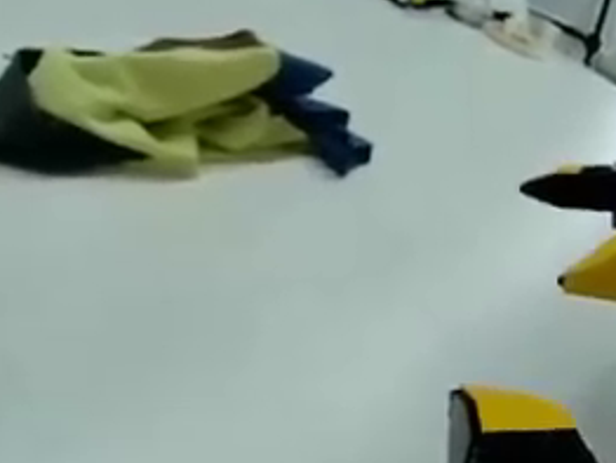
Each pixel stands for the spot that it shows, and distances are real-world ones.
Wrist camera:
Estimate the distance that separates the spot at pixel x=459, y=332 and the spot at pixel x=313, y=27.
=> about 24.2 in
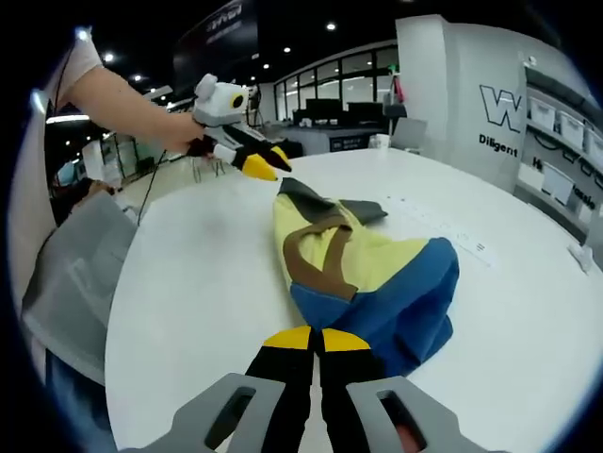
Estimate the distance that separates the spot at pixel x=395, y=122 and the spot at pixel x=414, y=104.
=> about 14.6 in
